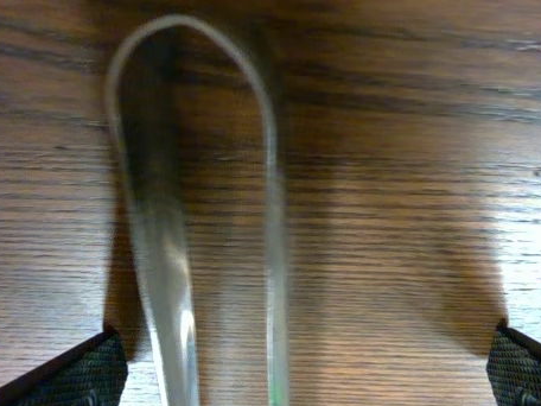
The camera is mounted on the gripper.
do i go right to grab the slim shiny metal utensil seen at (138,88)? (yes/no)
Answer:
no
